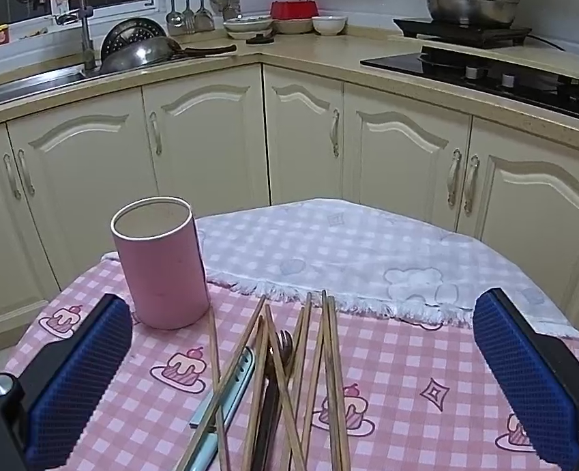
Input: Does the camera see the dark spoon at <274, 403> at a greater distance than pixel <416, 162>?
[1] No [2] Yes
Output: 1
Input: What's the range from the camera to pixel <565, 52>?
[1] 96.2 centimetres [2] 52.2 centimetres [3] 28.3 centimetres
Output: 1
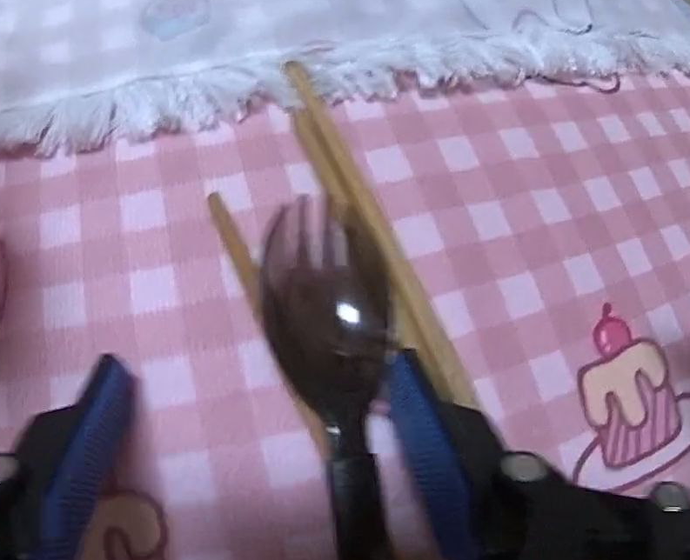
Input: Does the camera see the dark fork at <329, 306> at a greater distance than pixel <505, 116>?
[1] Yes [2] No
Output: 2
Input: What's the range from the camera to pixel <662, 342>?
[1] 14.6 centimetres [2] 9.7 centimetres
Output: 1
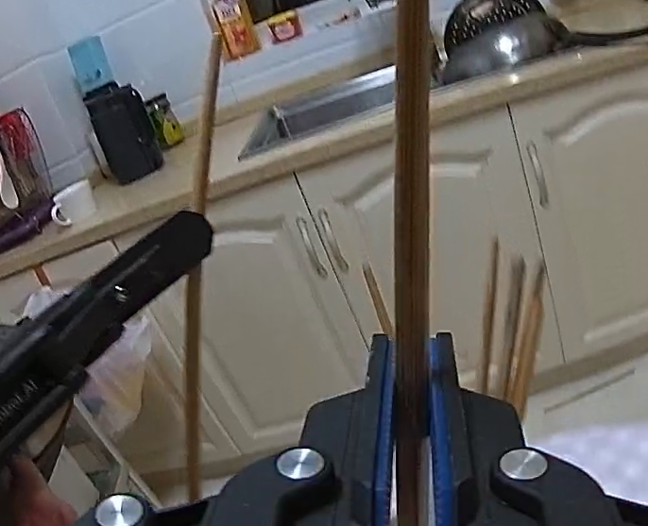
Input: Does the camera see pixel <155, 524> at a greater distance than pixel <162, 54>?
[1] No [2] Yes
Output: 1
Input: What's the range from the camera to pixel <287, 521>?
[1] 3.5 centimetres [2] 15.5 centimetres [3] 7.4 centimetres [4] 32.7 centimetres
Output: 3
